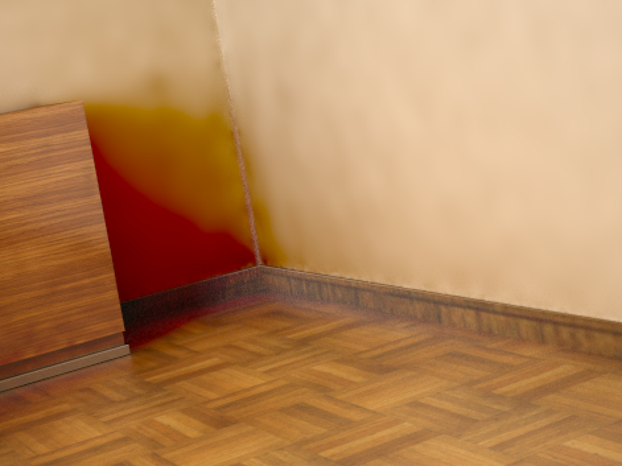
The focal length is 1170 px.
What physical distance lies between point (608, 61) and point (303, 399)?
1.20 m

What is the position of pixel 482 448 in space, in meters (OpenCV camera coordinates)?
(0.37, 0.47, 2.70)

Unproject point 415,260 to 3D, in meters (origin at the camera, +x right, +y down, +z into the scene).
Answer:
(0.33, 0.09, 3.87)

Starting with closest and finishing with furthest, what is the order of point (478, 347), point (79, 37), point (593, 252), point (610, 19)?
point (610, 19) → point (593, 252) → point (478, 347) → point (79, 37)

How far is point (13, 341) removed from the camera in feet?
12.6

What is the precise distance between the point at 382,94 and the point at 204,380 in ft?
3.53

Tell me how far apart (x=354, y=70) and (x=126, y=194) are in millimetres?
1111

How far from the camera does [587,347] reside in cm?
329

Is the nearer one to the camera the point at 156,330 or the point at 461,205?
the point at 461,205

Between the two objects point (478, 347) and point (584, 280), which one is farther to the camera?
point (478, 347)

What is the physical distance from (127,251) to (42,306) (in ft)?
2.20

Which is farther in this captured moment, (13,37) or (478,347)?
(13,37)

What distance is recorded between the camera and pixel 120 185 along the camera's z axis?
4472 millimetres

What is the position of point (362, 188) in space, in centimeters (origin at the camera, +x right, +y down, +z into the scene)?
(17, -16, 404)

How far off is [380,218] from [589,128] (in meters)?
1.05

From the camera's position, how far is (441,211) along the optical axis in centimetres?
369

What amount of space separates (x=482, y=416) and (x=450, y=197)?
907 mm

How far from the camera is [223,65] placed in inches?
184

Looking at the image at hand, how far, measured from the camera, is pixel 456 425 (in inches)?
113

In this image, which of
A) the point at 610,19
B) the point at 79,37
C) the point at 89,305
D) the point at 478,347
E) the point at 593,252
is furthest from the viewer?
the point at 79,37

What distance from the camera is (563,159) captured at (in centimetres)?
319

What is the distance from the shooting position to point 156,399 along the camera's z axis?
11.4 ft

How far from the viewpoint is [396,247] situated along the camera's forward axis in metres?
3.94
